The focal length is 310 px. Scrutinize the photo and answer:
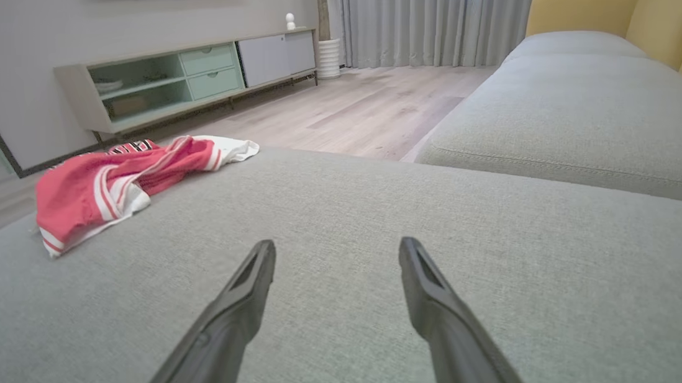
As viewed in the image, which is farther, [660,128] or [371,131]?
[371,131]

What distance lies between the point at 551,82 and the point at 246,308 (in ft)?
3.091

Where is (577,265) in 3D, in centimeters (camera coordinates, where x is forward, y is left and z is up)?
(20.9, -16.4, -5.2)

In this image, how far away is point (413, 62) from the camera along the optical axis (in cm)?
364.5

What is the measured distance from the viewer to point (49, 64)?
1.680 metres

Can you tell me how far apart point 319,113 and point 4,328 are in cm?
208.2

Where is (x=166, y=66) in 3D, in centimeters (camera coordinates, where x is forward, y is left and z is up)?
(204.6, 114.4, 81.8)

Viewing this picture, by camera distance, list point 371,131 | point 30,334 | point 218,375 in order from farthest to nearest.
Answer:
point 371,131, point 30,334, point 218,375

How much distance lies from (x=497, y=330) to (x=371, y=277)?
0.085 metres

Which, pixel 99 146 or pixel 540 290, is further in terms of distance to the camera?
pixel 99 146

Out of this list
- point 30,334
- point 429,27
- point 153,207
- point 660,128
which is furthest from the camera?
point 429,27

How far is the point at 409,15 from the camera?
3.480 meters

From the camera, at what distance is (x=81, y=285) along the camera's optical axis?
251 mm

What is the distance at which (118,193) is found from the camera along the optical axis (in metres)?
0.349

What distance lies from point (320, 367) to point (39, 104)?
2.333 m

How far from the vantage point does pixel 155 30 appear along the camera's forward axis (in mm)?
2127

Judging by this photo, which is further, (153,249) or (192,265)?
(153,249)

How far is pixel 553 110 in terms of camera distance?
586mm

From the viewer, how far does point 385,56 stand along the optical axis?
12.404ft

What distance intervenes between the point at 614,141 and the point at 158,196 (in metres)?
0.661

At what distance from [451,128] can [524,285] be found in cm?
46.4

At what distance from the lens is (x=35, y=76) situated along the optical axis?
5.353ft

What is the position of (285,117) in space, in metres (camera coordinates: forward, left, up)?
(2.194, 0.390, 0.513)
